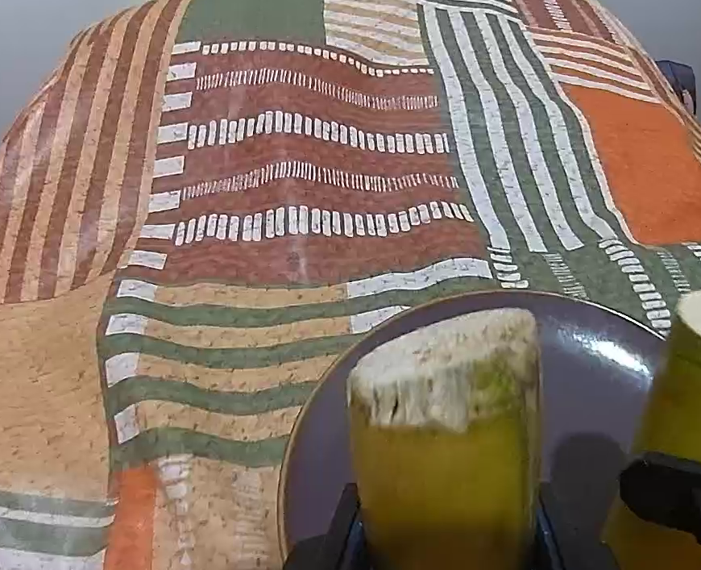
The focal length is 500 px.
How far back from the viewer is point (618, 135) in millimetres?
329

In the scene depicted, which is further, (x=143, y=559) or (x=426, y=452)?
(x=143, y=559)

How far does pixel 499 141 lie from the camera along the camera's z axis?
32.2 cm

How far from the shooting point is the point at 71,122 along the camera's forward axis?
11.44 inches

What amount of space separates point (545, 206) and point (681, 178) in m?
0.127

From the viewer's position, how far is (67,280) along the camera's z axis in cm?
25.3

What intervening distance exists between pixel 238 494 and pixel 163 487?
31 mm

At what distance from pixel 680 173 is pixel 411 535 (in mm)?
358

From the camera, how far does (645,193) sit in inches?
11.78

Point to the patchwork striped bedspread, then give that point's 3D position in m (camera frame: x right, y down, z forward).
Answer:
(291, 172), at (-0.035, -0.064, 0.278)

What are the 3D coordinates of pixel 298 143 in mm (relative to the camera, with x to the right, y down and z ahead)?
(-33, -85, 289)

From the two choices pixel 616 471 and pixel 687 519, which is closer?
pixel 687 519

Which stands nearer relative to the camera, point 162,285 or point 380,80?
point 162,285

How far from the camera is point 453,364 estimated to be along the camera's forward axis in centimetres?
7.4

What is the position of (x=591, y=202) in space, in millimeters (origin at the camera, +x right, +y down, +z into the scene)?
(155, -59, 299)

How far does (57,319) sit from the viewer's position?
0.772 feet

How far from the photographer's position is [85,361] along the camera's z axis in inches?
8.41

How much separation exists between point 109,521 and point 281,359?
4.08 inches
